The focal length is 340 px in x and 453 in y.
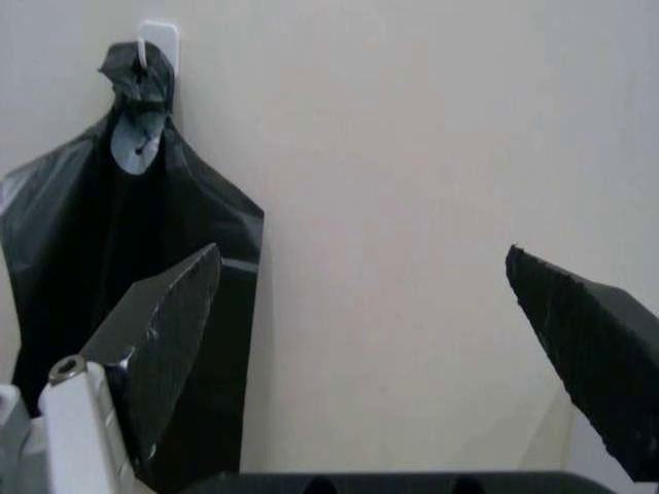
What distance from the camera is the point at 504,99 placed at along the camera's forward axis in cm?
39.5

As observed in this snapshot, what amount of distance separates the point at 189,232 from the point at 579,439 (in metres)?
0.501

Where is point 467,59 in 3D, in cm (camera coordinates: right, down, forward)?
(16.8, -16.9, 39.3)

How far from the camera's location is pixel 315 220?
0.415 m

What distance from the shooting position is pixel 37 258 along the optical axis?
0.333 metres

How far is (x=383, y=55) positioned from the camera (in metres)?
0.397

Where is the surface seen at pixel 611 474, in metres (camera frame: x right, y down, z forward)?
(0.306, 0.182, 0.356)

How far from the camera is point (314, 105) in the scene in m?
0.405

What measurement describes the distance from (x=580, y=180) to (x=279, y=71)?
375mm

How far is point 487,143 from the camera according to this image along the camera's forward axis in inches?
15.72

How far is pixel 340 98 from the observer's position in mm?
403

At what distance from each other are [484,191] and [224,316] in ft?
1.068

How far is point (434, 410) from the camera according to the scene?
1.401 feet

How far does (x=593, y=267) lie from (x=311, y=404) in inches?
14.67

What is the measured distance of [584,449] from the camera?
0.394 meters

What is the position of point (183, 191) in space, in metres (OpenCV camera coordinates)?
(-0.162, -0.049, 0.380)

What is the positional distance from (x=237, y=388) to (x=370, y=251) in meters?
0.199

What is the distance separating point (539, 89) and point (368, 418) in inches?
14.41
